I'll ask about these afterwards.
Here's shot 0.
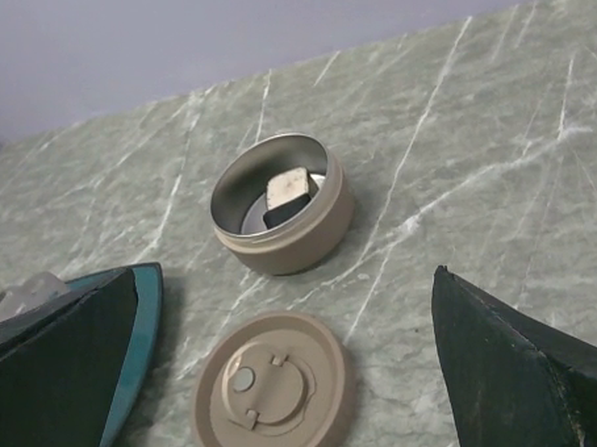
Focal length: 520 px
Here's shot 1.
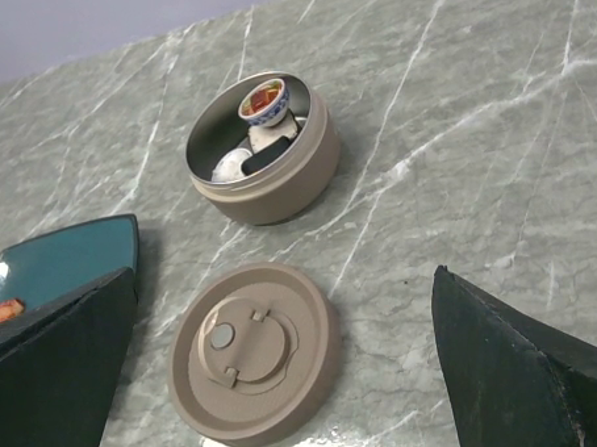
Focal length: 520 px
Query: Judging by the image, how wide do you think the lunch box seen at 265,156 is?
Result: 10.8 cm wide.
